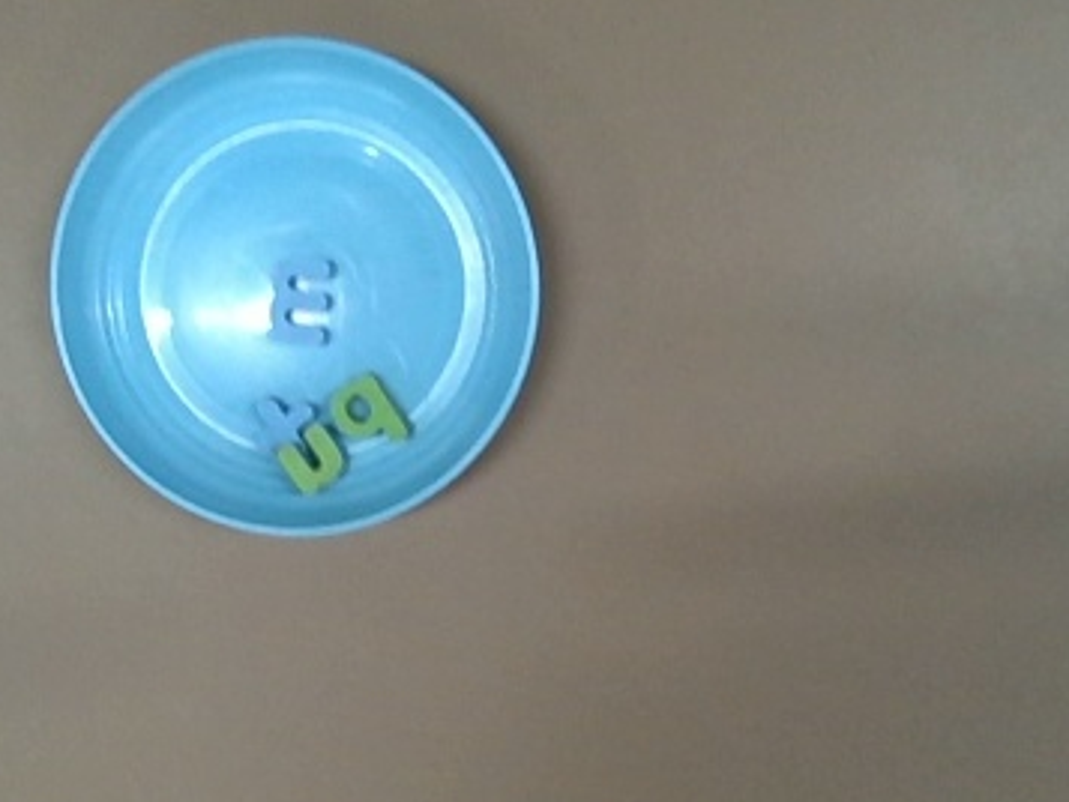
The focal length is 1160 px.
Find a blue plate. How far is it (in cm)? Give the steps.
Location: (294, 249)
Endpoints: (294, 40), (294, 534)
Size in pixels = 534 - 40 = 494 px
True size ≈ 20.0 cm
Distance from the camera = focal length × true size / size in pixels = 1160 × 20.0 / 494 = 47.0 cm
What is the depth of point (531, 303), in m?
0.46
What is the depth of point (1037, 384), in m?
0.48
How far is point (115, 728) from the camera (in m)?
0.52
